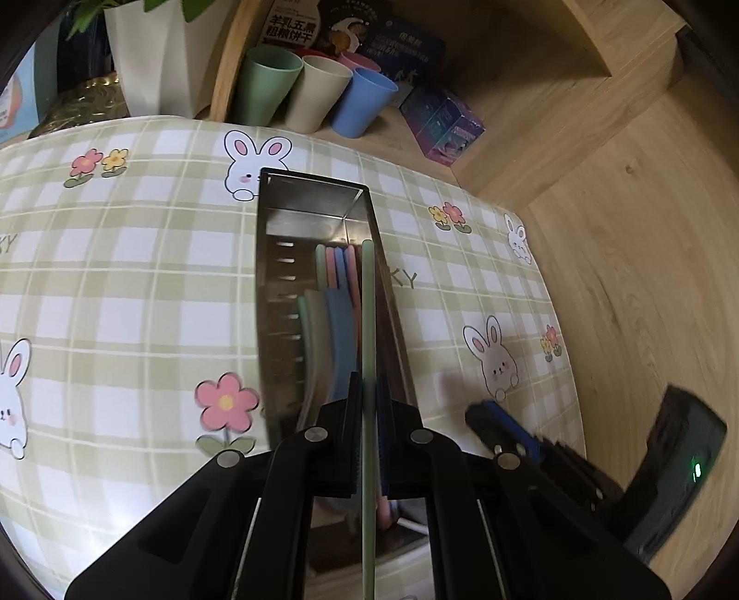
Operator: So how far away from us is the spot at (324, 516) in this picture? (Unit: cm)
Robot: That's 15.1 centimeters.
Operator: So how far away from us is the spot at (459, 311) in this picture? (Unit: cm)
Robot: That's 29.4 centimeters.
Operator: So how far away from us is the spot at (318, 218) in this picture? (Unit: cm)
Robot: That's 25.3 centimeters.
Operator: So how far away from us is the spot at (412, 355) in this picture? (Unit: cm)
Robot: That's 24.0 centimeters.
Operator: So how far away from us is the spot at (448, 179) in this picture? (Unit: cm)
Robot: That's 46.7 centimeters.
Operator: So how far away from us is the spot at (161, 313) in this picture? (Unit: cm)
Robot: That's 15.6 centimeters.
